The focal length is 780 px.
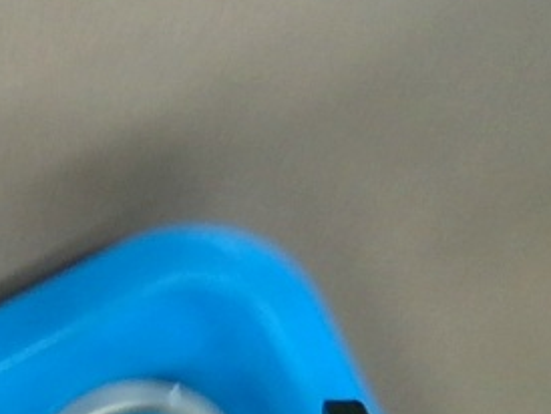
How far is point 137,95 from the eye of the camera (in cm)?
20.6

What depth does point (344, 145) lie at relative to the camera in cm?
22.2

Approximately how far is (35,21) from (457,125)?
0.394 ft

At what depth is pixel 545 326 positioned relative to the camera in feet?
0.81

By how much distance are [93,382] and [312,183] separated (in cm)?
8.2

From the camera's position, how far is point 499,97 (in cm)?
22.8

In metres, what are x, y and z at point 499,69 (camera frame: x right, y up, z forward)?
(0.061, 0.039, 0.226)

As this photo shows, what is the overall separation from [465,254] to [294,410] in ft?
0.22

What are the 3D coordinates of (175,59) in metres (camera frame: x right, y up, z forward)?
(-0.027, 0.040, 0.206)

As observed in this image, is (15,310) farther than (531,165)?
No

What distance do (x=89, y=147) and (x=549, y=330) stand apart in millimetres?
145

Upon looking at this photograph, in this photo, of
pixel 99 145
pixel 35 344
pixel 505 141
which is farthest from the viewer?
pixel 505 141

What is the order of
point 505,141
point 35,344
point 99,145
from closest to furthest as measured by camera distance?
point 35,344 < point 99,145 < point 505,141

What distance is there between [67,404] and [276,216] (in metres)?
0.08

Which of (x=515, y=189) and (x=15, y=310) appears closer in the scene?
(x=15, y=310)

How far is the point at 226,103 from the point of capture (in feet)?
0.69

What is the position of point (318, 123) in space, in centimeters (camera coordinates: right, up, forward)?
(1.1, 2.3, 21.8)

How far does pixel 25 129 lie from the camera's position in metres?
0.20

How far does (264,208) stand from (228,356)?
4.2cm

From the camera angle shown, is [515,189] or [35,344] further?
[515,189]

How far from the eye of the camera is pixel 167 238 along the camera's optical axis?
189 millimetres

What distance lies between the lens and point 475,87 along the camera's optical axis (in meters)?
0.23

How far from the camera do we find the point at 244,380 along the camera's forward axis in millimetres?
222
